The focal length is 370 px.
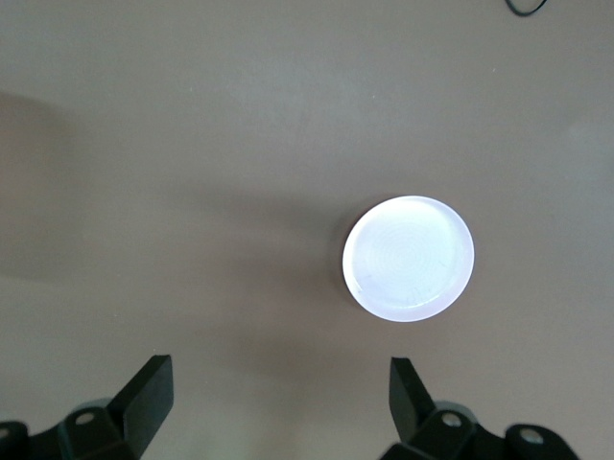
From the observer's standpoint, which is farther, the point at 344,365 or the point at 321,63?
the point at 344,365

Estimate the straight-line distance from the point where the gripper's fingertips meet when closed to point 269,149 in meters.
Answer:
0.391

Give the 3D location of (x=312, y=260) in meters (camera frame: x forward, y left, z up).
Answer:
(0.547, -0.004, -0.042)

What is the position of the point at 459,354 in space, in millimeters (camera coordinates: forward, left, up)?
(582, -236, -194)

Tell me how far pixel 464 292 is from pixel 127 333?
0.522 meters

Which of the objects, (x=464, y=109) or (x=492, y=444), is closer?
(x=492, y=444)

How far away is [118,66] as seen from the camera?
0.488m

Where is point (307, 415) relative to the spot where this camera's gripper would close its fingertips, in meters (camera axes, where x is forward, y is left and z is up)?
(0.443, -0.008, -0.243)

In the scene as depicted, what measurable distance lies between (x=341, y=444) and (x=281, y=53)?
2.013ft

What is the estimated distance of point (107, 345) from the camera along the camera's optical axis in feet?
1.894

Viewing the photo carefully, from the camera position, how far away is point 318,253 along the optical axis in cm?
54.5

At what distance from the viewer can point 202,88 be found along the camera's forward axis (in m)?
0.494

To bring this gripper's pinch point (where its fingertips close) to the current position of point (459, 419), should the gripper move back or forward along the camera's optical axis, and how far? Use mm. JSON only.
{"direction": "back", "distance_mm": 61}

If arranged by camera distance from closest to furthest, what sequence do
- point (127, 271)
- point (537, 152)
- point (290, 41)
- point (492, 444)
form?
point (492, 444)
point (290, 41)
point (537, 152)
point (127, 271)

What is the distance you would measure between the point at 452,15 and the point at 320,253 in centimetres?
36.1

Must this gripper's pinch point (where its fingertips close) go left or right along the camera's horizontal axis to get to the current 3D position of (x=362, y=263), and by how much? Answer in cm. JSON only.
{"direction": "right", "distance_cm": 8.7}

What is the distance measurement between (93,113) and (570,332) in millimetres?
774

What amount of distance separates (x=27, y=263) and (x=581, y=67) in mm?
828

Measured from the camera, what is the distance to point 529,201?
20.82 inches

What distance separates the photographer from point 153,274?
55.2cm

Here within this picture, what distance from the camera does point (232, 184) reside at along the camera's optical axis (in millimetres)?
522

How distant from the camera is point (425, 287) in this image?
551mm

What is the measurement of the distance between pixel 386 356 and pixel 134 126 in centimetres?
50.3

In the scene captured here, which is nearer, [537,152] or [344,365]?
[537,152]

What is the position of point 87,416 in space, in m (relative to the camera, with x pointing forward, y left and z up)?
(0.104, 0.063, -0.052)

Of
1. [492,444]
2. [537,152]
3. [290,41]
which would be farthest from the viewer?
[537,152]

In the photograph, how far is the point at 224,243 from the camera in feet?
1.777
